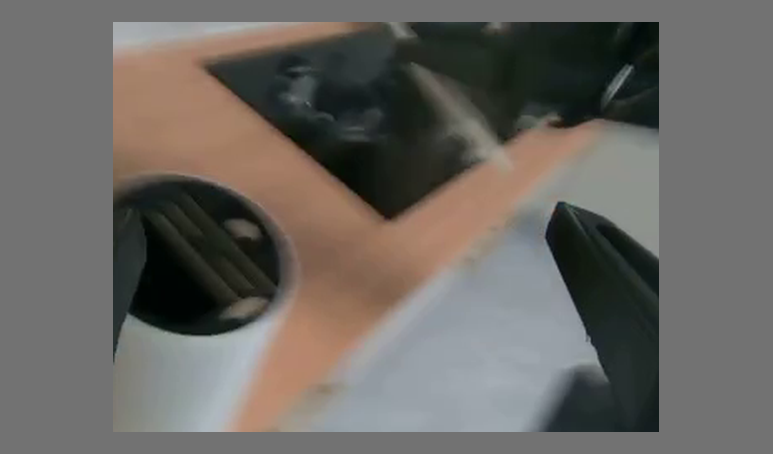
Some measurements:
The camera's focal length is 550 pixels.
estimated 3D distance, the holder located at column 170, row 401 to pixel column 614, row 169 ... 1941 mm
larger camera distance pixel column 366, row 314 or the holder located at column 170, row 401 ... Pixel column 366, row 314
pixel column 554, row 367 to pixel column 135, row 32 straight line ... 1781 mm
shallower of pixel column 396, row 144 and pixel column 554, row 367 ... Pixel column 396, row 144
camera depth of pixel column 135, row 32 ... 841 mm
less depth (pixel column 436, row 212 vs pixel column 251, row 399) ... Pixel column 251, row 399
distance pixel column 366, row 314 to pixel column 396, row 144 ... 412 mm
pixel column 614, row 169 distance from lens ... 2016 mm
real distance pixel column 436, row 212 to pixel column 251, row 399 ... 490 mm
